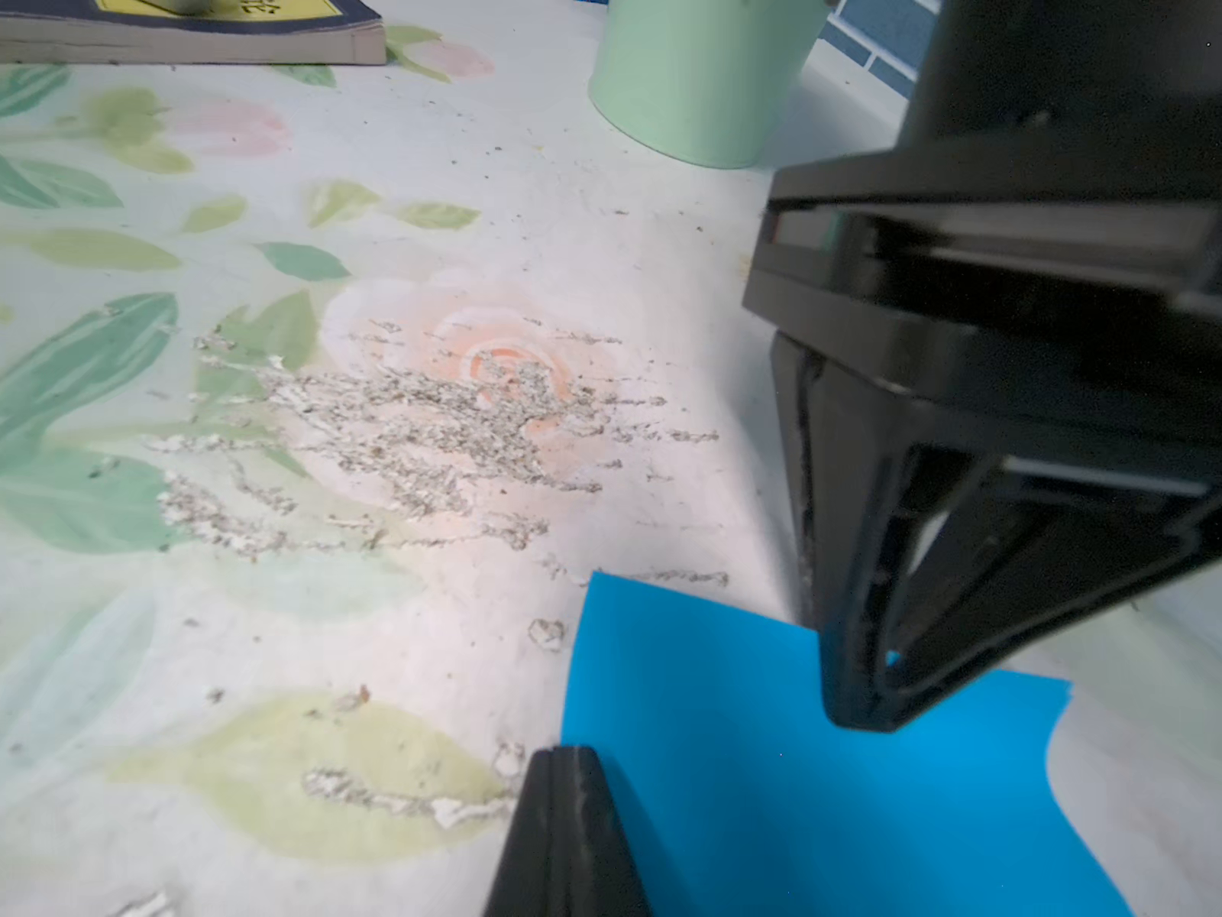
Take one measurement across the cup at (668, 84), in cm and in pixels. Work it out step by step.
True size ≈ 10.0 cm
Edge pixels: (589, 84), (791, 84)
Apparent size = 791 − 589 = 202 px
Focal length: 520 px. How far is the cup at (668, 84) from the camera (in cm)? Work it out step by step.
Distance from the camera = focal length × true size / apparent size = 520 × 10.0 / 202 = 25.7 cm
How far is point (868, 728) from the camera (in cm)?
11.1
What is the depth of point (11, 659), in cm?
9.1
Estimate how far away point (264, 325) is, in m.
0.142
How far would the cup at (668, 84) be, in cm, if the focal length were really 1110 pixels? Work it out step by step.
Distance from the camera = focal length × true size / apparent size = 1110 × 10.0 / 202 = 55.0 cm
